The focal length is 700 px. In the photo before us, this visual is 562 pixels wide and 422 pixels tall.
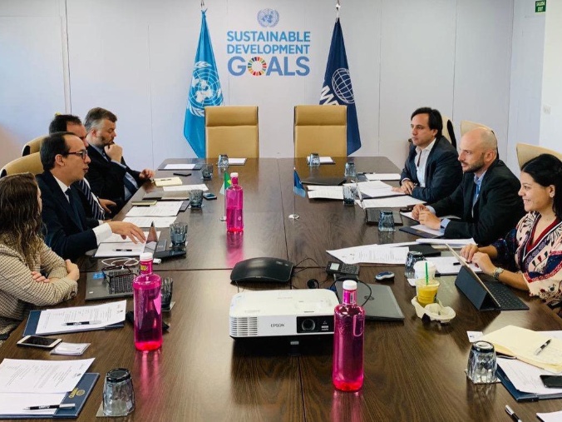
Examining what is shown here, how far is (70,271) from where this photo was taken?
2715mm

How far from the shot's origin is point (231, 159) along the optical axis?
5.88m

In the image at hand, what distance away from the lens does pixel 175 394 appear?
178 cm

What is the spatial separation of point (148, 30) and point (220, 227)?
470 cm

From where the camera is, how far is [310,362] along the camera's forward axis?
1949 mm

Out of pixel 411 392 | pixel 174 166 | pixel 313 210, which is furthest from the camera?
pixel 174 166

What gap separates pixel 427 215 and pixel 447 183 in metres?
0.98

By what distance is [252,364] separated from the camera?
6.38 feet

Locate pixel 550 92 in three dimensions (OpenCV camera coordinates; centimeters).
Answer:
(248, -109, 648)

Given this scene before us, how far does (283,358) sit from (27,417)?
0.69 m

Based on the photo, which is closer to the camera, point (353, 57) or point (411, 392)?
point (411, 392)

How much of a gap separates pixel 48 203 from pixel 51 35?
4.95 meters

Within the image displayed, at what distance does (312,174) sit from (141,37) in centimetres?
344

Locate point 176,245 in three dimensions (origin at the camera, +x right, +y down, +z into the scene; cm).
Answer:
(-46, 15, 310)

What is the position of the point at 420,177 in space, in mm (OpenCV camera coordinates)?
(957, -229, 4839)

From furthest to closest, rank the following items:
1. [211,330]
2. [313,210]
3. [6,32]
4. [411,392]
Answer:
1. [6,32]
2. [313,210]
3. [211,330]
4. [411,392]

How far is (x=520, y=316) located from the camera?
229cm

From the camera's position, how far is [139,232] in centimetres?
315

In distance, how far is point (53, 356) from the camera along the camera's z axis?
201cm

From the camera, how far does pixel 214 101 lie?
751cm

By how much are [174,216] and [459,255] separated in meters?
1.67

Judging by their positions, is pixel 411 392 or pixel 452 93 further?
pixel 452 93

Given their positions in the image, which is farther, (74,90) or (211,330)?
(74,90)
